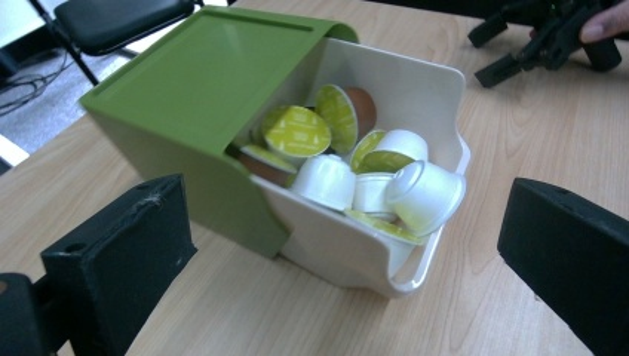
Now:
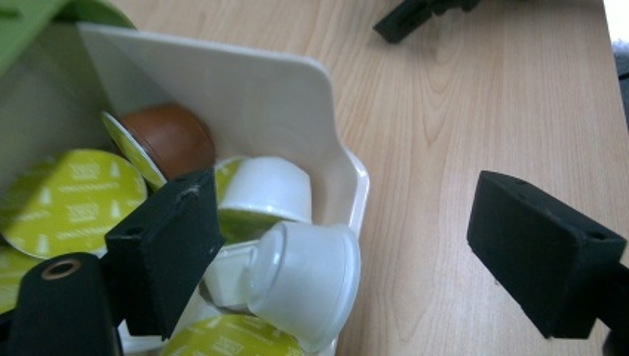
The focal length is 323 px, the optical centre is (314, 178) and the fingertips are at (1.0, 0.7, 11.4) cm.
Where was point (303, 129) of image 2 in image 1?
[433, 115]
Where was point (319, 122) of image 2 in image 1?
[446, 111]
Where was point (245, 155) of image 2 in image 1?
[385, 129]
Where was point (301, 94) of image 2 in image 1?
[442, 91]
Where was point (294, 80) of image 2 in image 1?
[439, 83]
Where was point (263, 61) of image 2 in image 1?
[426, 68]
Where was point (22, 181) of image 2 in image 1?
[271, 114]
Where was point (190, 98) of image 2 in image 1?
[370, 87]
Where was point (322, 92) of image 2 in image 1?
[455, 91]
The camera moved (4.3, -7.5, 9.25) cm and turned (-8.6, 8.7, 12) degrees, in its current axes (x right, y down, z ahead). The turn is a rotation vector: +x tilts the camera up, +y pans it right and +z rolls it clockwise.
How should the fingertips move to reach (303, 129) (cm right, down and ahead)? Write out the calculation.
Same point in image 1: (433, 115)
Lens distortion: small
Without the rotation = (433, 115) rotated by (8.6, -8.7, -12) degrees = (364, 48)
Disparity in y = 48 - 129 = -81 px
Pixels from centre = 48 - 178 = -130 px
Depth = (focal length × move down - pixels from centre × move ahead) / disparity = (323 × (-7.5) - (-130) × 9.25) / (-81) = (-2422.5 - (-1202.5)) / (-81) = -1220 / (-81) = 15.1 cm
Right of the camera = (x - centre x) × depth / focal length = (303 - 314) × 15.1 / 323 = -0.5 cm
Down from the camera = (y - centre y) × depth / focal length = (129 - 178) × 15.1 / 323 = -2.3 cm
Offset = (right, down, depth) - fingertips = (-0.5, -2.3, 15.1) - (1.0, 0.7, 11.4) = (-1.5, -3.0, 3.7) cm
Between the fingers? no
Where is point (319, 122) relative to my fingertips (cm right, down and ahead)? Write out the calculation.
Same point in image 1: (446, 111)
Lens distortion: small
Without the rotation = (446, 111) rotated by (8.6, -8.7, -12) degrees = (375, 42)
Disparity in y = 42 - 122 = -80 px
Pixels from centre = 42 - 178 = -136 px
Depth = (focal length × move down - pixels from centre × move ahead) / disparity = (323 × (-7.5) - (-136) × 9.25) / (-80) = (-2422.5 - (-1258)) / (-80) = -1164.5 / (-80) = 14.6 cm
Right of the camera = (x - centre x) × depth / focal length = (319 - 314) × 14.6 / 323 = 0.2 cm
Down from the camera = (y - centre y) × depth / focal length = (122 - 178) × 14.6 / 323 = -2.5 cm
Offset = (right, down, depth) - fingertips = (0.2, -2.5, 14.6) - (1.0, 0.7, 11.4) = (-0.8, -3.2, 3.2) cm
Between the fingers? no
